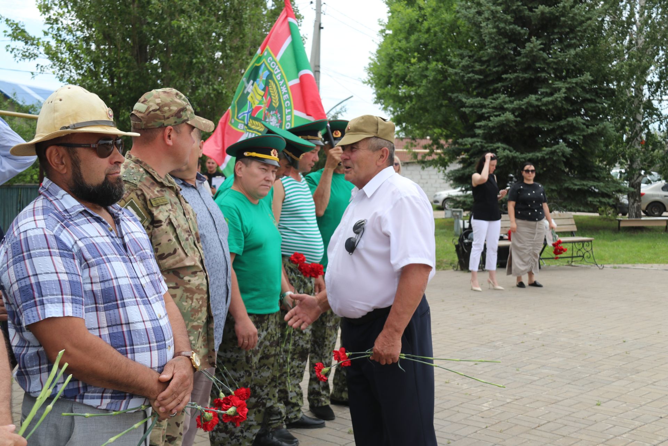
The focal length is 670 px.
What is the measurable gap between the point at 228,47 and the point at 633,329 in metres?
11.2

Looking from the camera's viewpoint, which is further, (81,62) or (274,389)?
(81,62)

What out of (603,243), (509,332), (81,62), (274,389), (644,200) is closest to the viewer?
(274,389)

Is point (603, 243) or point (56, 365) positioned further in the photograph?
point (603, 243)

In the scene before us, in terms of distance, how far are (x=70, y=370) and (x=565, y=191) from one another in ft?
73.9

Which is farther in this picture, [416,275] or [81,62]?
[81,62]

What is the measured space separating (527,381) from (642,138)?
21420mm

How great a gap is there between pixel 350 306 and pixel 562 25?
22.0 m

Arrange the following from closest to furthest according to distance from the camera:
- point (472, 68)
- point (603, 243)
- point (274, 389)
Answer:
point (274, 389) < point (603, 243) < point (472, 68)

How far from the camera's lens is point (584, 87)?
23125 mm

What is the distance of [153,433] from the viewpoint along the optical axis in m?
2.81

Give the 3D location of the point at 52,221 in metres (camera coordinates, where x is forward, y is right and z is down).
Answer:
(2.29, -0.97, -0.01)

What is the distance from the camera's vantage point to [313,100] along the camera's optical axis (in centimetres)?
787

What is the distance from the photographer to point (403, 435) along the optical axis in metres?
3.48

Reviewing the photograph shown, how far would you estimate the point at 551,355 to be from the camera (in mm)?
7199

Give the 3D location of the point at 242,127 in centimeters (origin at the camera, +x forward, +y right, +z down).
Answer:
(781, -108, -112)

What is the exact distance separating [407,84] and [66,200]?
1184 inches

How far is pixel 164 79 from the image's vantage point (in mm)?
15555

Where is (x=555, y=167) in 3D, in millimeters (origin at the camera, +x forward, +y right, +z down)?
(22953, 7653, -1927)

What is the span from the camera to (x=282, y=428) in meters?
4.79

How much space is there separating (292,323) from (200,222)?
982 millimetres

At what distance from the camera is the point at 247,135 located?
7.57m

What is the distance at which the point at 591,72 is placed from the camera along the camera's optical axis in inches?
917
